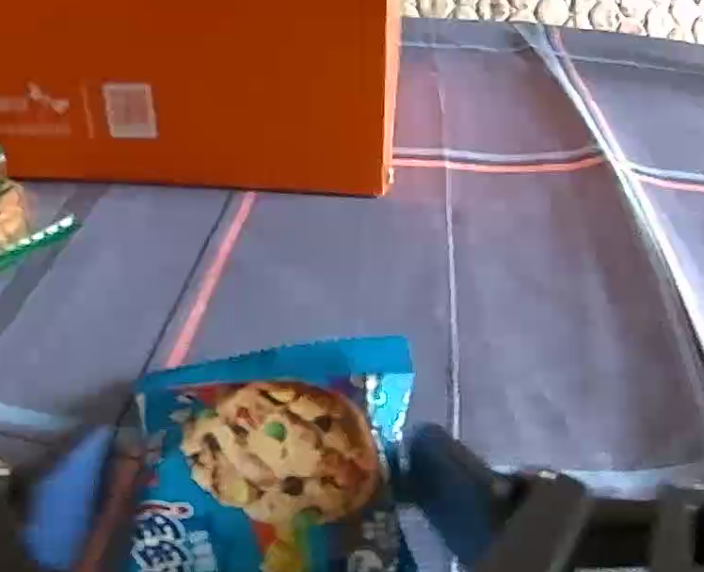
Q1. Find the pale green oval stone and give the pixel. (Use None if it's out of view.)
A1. None

Q2. How much distance lies between the blue cookie packet near (282, 488) and the spot at (533, 71), point to point, in cm? Number only. (Use None if it's out of view.)
A2. 35

Q3. Report the depth value at the spot at (326, 219). Measure in cm. Number only.
A3. 26

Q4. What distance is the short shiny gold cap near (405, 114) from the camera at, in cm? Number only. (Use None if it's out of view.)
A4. None

